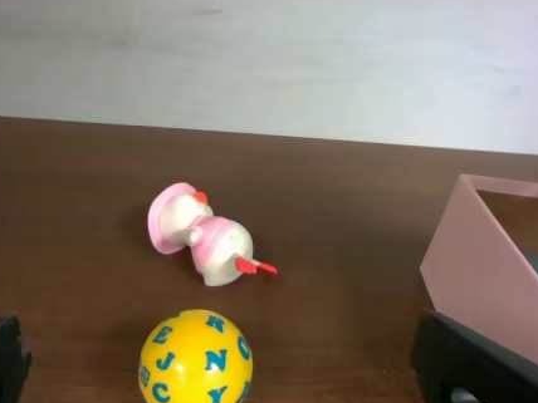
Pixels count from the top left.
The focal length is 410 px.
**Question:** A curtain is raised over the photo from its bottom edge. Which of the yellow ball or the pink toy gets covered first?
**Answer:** the yellow ball

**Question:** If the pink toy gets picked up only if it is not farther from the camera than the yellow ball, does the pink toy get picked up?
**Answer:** no

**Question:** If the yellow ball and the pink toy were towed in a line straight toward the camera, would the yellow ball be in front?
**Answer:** yes

